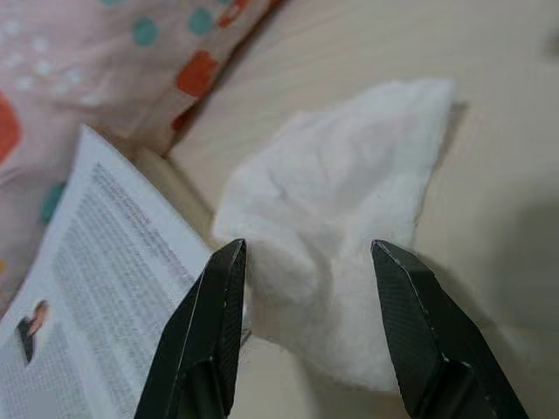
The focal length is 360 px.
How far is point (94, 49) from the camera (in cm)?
18.5
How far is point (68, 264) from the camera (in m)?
0.201
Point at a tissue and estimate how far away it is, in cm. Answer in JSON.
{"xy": [341, 236], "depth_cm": 11.8}
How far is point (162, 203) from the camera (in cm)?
16.7
